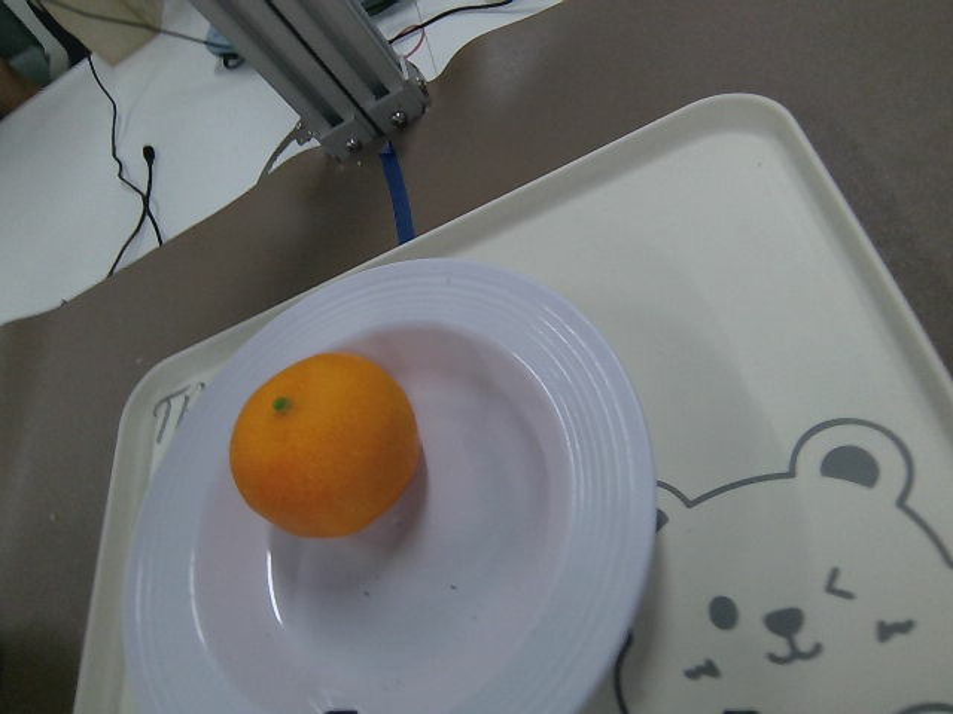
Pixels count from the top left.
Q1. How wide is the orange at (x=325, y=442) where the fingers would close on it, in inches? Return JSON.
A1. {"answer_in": 2.6}

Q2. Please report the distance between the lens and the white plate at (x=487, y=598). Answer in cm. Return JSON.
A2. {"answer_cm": 24.5}

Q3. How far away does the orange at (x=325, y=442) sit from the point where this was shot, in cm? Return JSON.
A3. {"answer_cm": 23.5}

